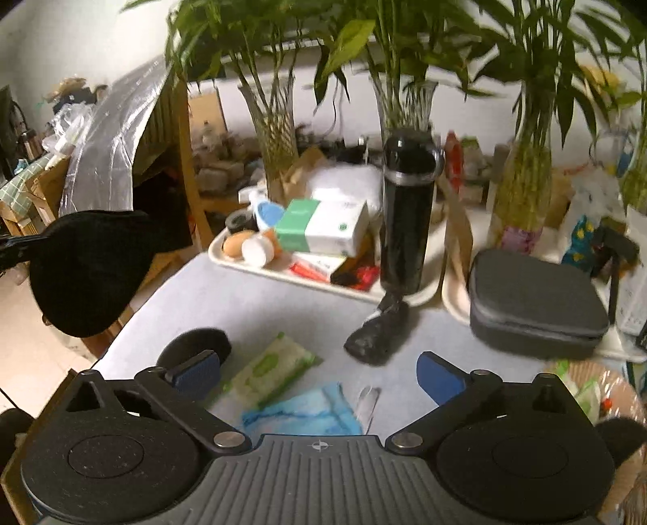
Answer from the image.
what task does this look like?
Probably tidying or sorting items on a table, though nothing is clearly being handled yet.

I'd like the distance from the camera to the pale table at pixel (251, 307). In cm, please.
47.3 cm.

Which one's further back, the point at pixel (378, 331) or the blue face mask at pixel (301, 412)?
The point at pixel (378, 331).

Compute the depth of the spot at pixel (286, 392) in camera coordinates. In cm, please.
36.2 cm.

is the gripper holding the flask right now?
No, the flask is standing among the items on the table, away from the gripper.

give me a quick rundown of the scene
A cluttered table with a pale grey cover sits in front of the gripper, with a green packet, a light-blue face mask and a crumpled black item near the front. Behind them are trays holding a black flask, a green and white box and a dark zip case. Tall leafy plants in glass vases stand at the back, and there's a wooden chair on the left.

